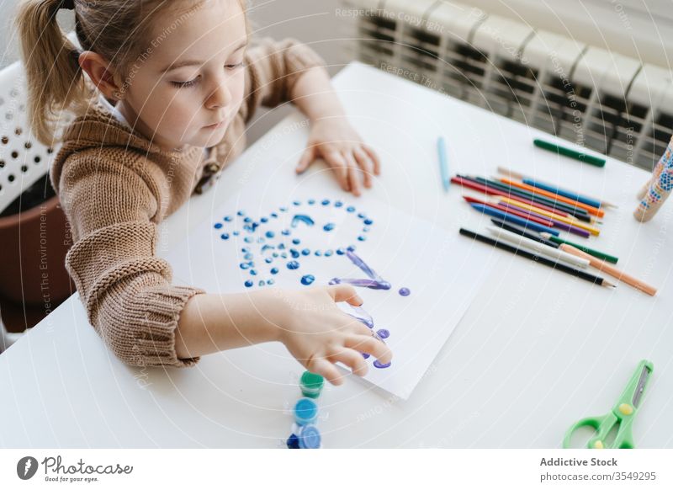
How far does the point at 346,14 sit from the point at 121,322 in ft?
2.47

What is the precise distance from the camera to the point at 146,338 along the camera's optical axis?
0.50m

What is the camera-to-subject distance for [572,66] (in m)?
0.89

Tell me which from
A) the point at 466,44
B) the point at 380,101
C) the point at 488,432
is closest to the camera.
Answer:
the point at 488,432

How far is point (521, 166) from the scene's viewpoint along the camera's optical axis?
2.37 ft

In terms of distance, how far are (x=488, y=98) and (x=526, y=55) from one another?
11 centimetres

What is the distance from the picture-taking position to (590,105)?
3.00 feet

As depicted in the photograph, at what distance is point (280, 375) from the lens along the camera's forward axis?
0.51m

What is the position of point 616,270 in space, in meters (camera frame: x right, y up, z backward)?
(0.27, -0.03, -0.61)

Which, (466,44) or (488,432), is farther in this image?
(466,44)

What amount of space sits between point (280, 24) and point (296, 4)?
80mm

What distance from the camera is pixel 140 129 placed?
0.61 m

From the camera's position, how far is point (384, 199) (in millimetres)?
681

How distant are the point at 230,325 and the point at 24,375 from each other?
174mm

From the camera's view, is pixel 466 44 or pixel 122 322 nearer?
pixel 122 322

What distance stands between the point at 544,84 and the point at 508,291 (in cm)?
49

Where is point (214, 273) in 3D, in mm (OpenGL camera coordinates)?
(-115, -27, -583)

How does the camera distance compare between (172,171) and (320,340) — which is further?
(172,171)

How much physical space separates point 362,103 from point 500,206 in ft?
0.82

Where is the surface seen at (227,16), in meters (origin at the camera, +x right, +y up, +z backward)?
(-0.10, 0.20, -0.54)

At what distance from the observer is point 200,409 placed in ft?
1.60

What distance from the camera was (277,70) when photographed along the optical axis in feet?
2.76

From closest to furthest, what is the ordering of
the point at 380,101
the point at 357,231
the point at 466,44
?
the point at 357,231
the point at 380,101
the point at 466,44
